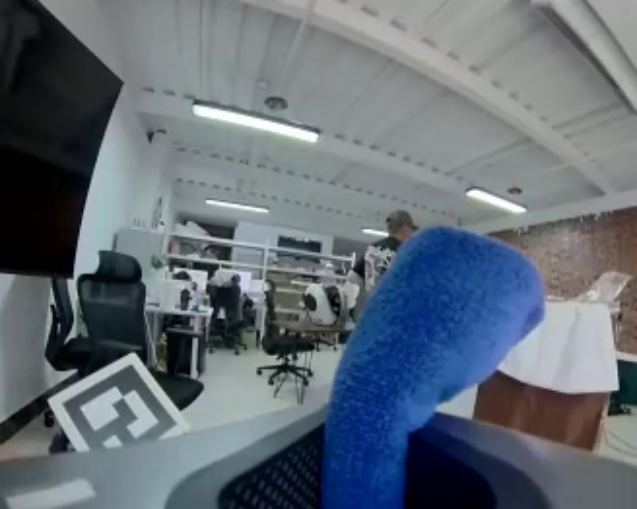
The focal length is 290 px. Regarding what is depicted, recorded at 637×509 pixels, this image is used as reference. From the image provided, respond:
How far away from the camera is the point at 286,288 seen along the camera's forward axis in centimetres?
440.5

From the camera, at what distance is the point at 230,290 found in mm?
4187

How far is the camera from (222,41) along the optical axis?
2063 millimetres

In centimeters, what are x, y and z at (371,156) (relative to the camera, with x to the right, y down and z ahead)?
(63.7, -121.9, 348.1)

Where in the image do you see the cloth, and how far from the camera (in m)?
(412, 356), 0.074 m

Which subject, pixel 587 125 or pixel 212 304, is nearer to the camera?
pixel 587 125

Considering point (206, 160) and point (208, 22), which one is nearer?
point (208, 22)

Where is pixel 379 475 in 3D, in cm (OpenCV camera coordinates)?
(1.5, 6.3, 7.0)

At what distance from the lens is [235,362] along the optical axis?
364.4 cm

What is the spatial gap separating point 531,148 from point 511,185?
1.004m

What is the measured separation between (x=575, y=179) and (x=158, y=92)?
5043 mm

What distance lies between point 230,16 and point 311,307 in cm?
245.1

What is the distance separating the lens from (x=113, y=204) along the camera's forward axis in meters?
2.805

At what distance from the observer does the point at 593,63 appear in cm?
113.3

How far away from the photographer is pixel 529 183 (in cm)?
329.0

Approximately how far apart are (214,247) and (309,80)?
9.724 ft

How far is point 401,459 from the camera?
0.072 m

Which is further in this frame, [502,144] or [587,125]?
[502,144]
